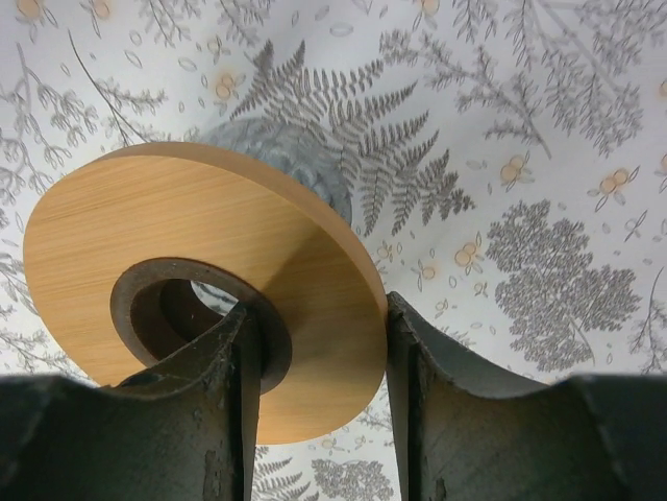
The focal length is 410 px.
Q1. What distance is there between pixel [232, 115] and pixel [298, 314] in centimeters? A rough figure will do.
A1. That's roughly 16cm.

Q2. nearer the camera? pixel [232, 115] or pixel [205, 182]
A2. Pixel [205, 182], by the look of it.

Q3. Are the camera and pixel [386, 71] separated by more than 9cm?
A3. yes

Q4. Would pixel [340, 51] be more than 40cm from the camera in this shot?
A4. no

Q5. So how far away from us is pixel [298, 314] in this picture in centimeters? A rough figure will do.
A5. Around 12cm.

Q6. Are the camera and pixel [608, 89] separated by more than 10cm?
A6. yes

Q7. Could you estimate how far pixel [614, 438] is from the camera in centimeters? A rough figure will do.
A7. About 3cm.

